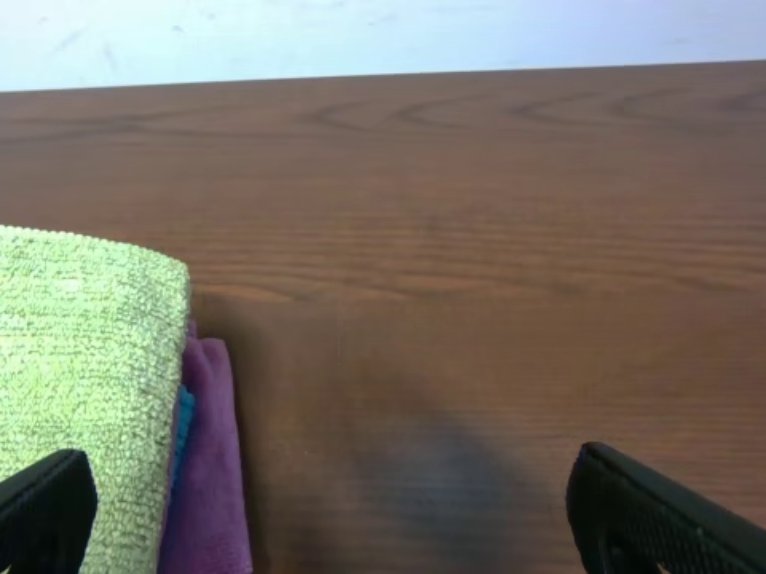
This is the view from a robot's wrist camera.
**Tell me how to nudge the arm so it's aiming right at the purple cloth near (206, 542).**
left 44 mm / down 104 mm

**How far in front of the end effector tip, along its axis, is the purple cloth?**
65 mm

